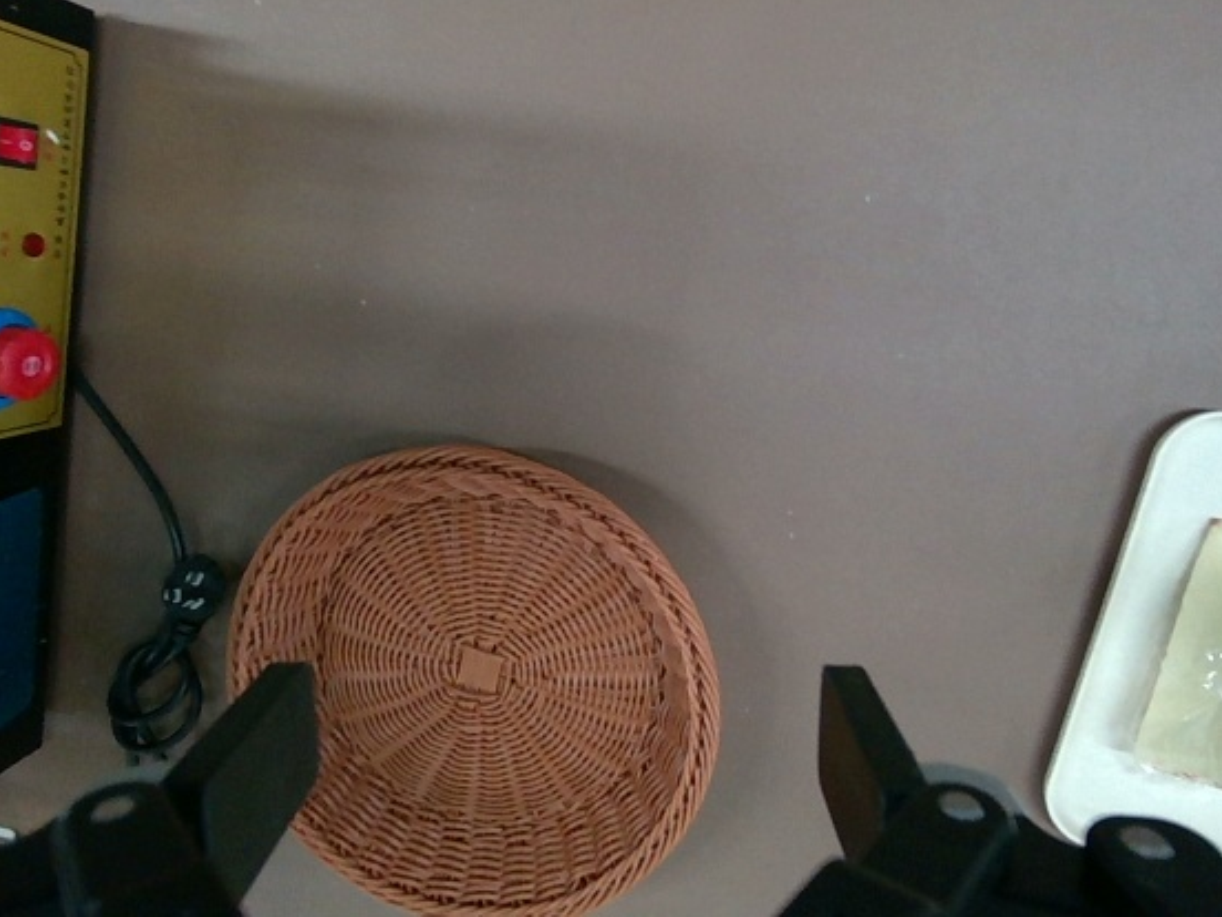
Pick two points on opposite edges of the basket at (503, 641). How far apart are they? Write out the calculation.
Physical size ≈ 28.7 cm
Edges: (231, 682), (716, 682)
Size in the image = 716 − 231 = 485 px
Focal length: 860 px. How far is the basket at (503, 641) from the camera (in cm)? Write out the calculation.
Depth = focal length × physical size ÷ size in the image = 860 × 28.7 ÷ 485 = 50.9 cm
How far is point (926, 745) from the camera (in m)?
0.515
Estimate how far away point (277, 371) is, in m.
0.534
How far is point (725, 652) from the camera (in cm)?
52.3
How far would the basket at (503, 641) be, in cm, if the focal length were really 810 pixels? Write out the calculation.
Depth = focal length × physical size ÷ size in the image = 810 × 28.7 ÷ 485 = 47.9 cm
